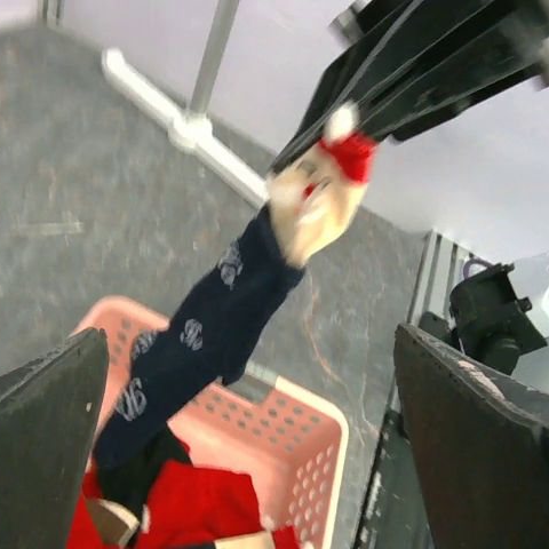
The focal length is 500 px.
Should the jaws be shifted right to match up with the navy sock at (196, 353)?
no
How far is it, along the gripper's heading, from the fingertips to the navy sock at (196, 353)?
about 57 mm
